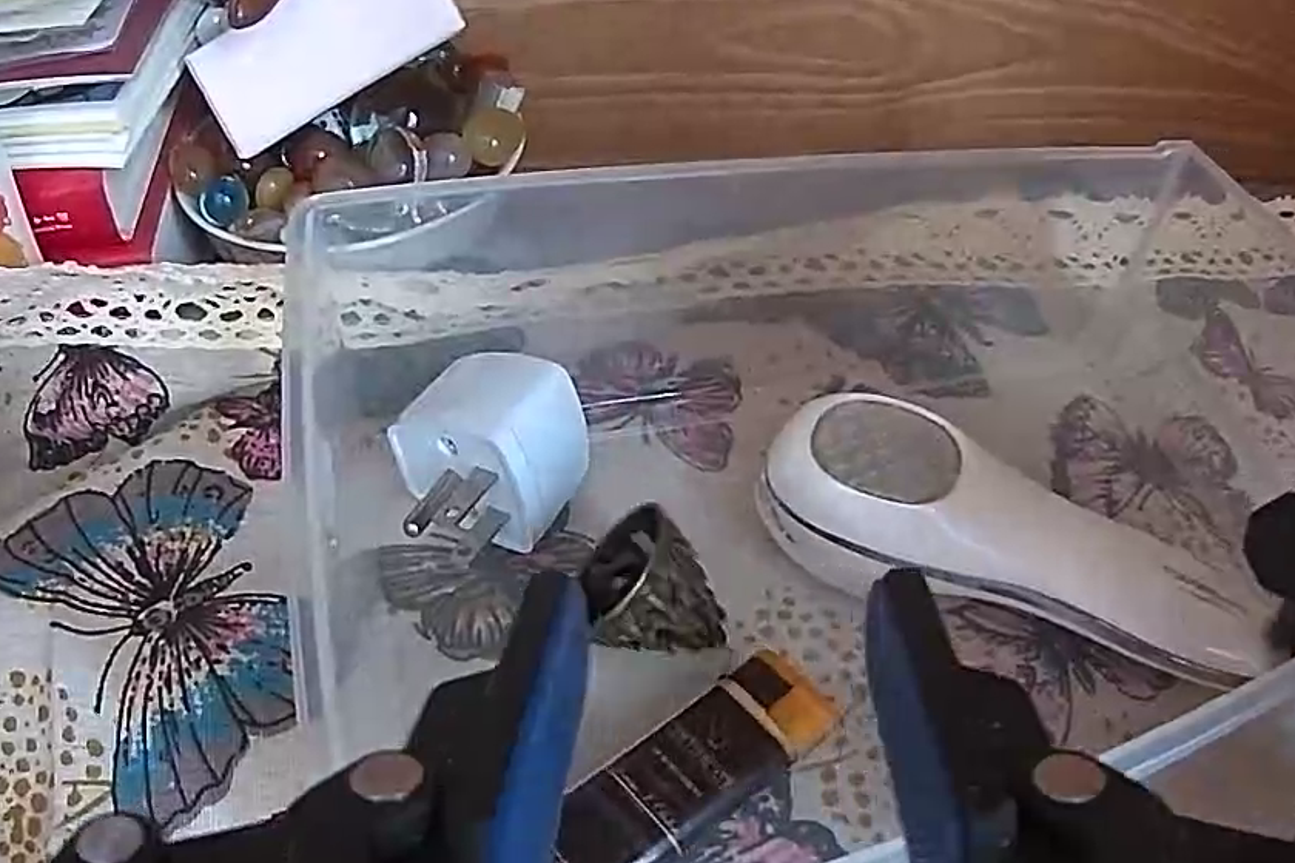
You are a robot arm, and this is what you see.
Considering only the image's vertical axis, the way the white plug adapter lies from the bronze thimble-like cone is up.
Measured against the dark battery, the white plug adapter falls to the left in the image.
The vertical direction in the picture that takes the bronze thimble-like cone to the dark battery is down.
